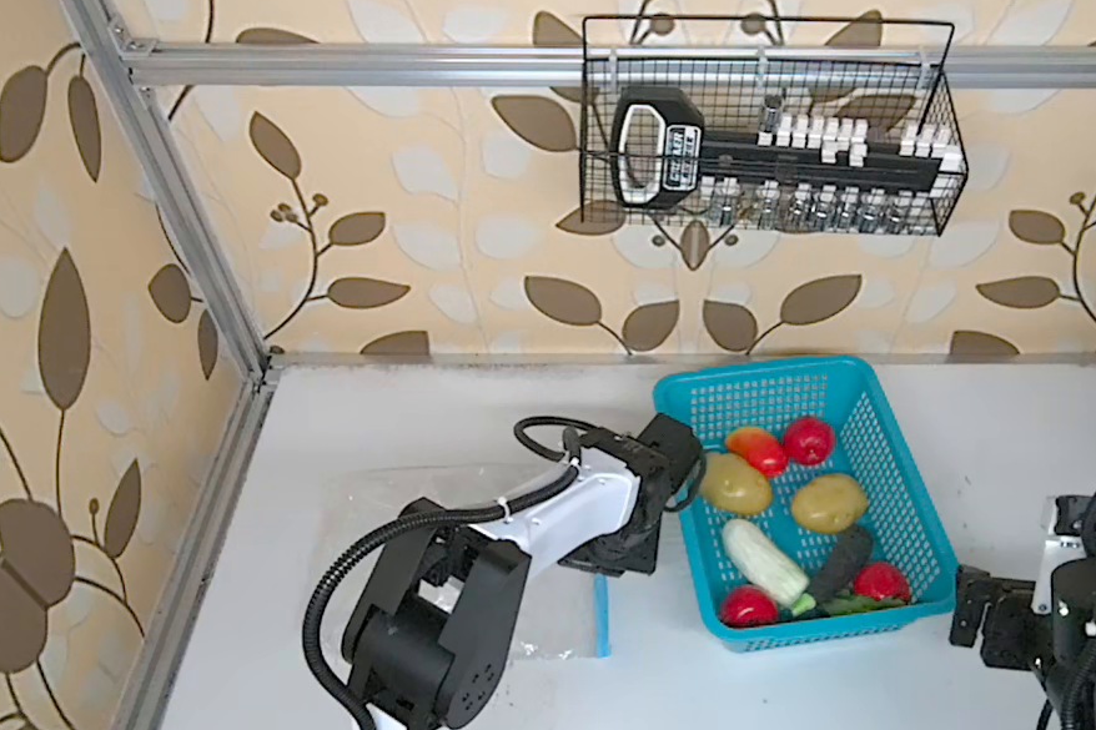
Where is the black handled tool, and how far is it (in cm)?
(663, 149), 84.7 cm
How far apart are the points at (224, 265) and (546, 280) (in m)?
0.399
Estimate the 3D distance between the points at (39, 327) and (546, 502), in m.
0.532
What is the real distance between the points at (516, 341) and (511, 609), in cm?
69.8
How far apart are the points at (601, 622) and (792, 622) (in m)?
0.201
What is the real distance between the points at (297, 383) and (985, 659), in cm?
92.1
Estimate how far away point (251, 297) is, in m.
1.193
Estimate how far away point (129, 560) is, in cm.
96.8
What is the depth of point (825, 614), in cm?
92.1
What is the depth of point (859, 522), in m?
1.036
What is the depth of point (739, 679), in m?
0.930
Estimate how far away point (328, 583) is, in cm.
52.2
